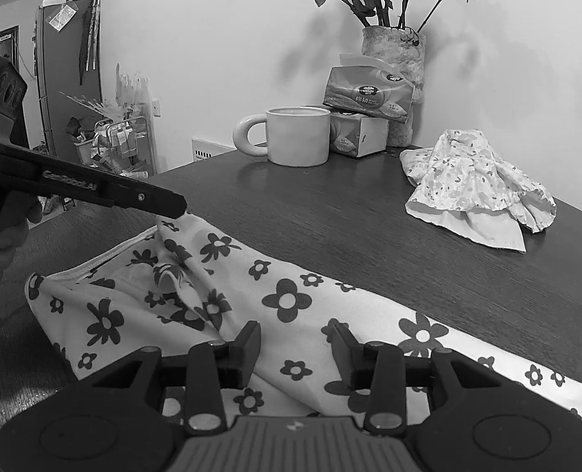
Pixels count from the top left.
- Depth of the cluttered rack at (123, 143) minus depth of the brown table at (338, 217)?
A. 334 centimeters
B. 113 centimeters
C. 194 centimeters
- B
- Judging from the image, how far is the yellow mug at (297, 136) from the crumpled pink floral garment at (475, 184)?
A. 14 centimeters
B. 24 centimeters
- B
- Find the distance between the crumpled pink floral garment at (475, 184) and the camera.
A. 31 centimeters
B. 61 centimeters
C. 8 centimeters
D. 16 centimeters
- A
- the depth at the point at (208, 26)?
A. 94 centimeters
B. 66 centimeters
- A
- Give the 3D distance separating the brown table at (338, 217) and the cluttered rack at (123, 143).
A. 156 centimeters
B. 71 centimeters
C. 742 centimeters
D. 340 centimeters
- A
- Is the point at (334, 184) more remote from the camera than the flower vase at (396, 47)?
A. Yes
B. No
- B
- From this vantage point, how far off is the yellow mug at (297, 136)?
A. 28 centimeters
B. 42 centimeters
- B
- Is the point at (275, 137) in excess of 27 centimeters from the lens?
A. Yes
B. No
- A
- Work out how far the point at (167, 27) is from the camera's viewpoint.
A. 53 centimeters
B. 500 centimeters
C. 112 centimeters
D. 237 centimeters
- C
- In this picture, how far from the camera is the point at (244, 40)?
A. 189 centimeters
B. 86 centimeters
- B
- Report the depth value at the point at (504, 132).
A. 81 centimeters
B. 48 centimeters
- B
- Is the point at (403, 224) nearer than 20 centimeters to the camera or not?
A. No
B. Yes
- A
